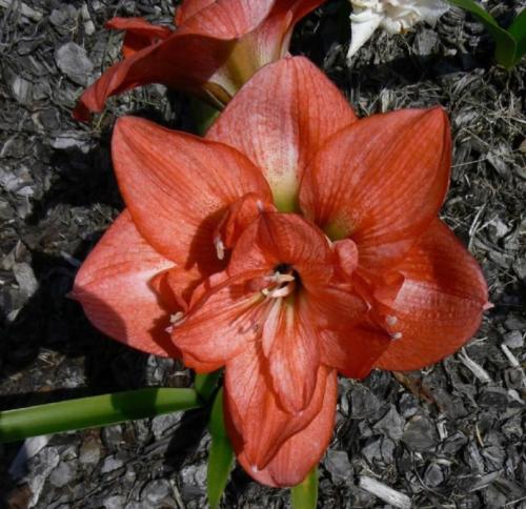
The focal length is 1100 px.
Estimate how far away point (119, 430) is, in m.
0.65
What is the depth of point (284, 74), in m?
0.46
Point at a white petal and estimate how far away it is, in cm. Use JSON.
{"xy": [362, 34], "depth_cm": 55.2}
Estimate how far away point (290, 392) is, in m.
0.47
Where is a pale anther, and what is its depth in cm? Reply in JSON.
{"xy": [279, 291], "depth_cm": 47.1}
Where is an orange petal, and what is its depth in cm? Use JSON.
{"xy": [380, 182], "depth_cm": 45.7}
